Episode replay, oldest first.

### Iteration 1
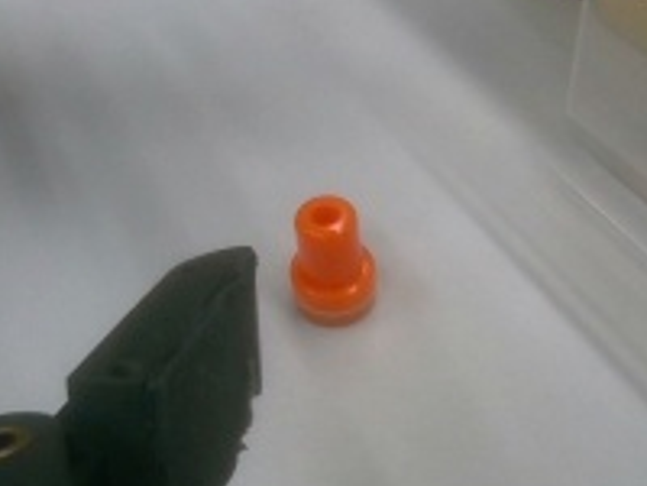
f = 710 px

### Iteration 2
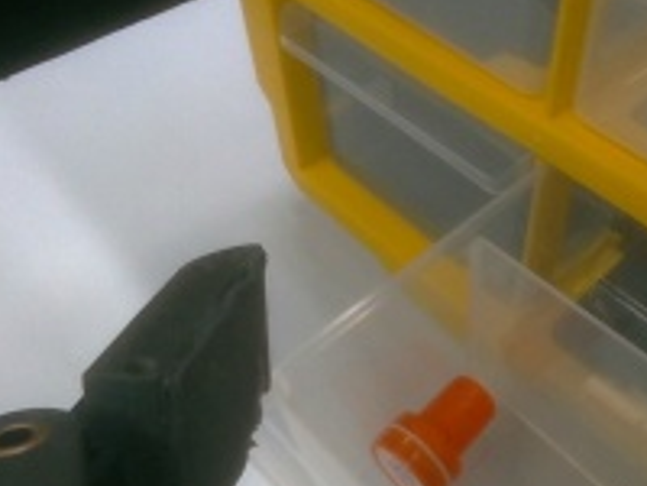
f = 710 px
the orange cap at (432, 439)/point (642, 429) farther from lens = orange cap at (432, 439)
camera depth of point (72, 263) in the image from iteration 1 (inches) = 10
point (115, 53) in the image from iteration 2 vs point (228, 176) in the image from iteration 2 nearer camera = point (228, 176) in the image from iteration 2
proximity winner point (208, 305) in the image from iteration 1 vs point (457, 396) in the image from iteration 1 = point (208, 305) in the image from iteration 1
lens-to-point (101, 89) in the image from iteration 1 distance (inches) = 12
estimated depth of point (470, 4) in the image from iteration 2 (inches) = 8
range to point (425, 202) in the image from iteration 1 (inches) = 10
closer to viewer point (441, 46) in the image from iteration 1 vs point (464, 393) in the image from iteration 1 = point (464, 393) in the image from iteration 1
